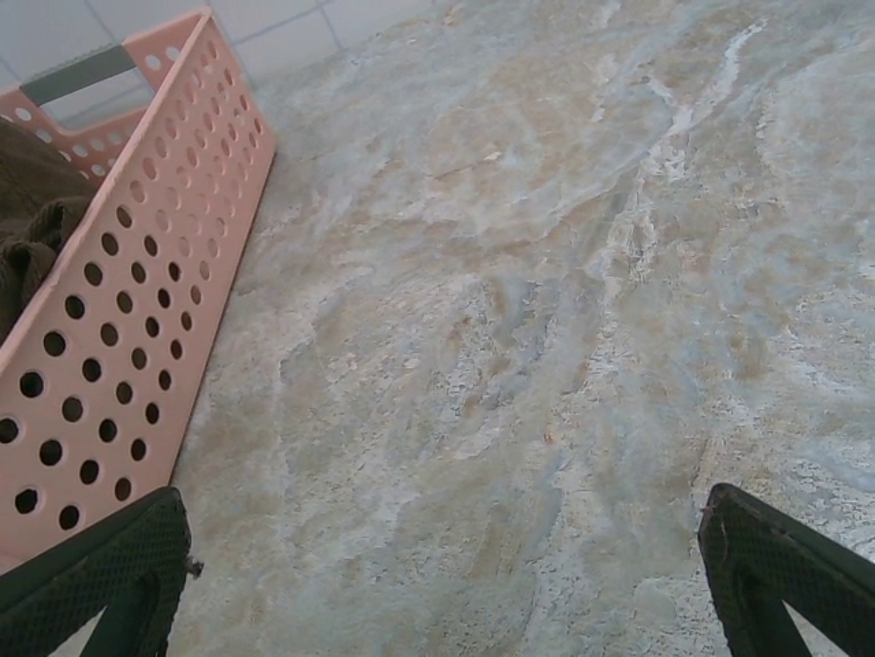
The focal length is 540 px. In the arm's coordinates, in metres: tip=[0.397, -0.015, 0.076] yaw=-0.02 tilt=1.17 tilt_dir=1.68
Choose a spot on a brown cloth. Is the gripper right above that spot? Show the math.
Brown cloth: pixel (37, 190)
Going straight down, the gripper lands at: (520, 602)
Error right in the image: about -0.175 m
Error up in the image: about 0.155 m
Image right, in the arm's axes = (cos(yaw), sin(yaw)) = (cos(-0.02), sin(-0.02)) = (1.000, -0.020)
Image up, in the arm's axes = (-sin(yaw), cos(yaw)) = (0.020, 1.000)
Move = error right * image right + error up * image up = -0.175 * (1.000, -0.020) + 0.155 * (0.020, 1.000) = (-0.172, 0.159) m
New position = tip + move = (0.397, -0.015) + (-0.172, 0.159) = (0.225, 0.144) m
Distance to move = sqrt((-0.172)^2 + 0.159^2) = 0.234 m
Lined up (within 0.02 m)? 0.234 >= 0.02, so no
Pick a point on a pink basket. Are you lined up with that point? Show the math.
Pink basket: pixel (114, 338)
Going straight down, the gripper lands at: (520, 602)
Error right in the image: about -0.129 m
Error up in the image: about 0.084 m
Image right, in the arm's axes = (cos(yaw), sin(yaw)) = (cos(-0.02), sin(-0.02)) = (1.000, -0.020)
Image up, in the arm's axes = (-sin(yaw), cos(yaw)) = (0.020, 1.000)
Move = error right * image right + error up * image up = -0.129 * (1.000, -0.020) + 0.084 * (0.020, 1.000) = (-0.127, 0.087) m
New position = tip + move = (0.397, -0.015) + (-0.127, 0.087) = (0.270, 0.072) m
Distance to move = sqrt((-0.127)^2 + 0.087^2) = 0.154 m
Lined up (within 0.02 m)? 0.154 >= 0.02, so no
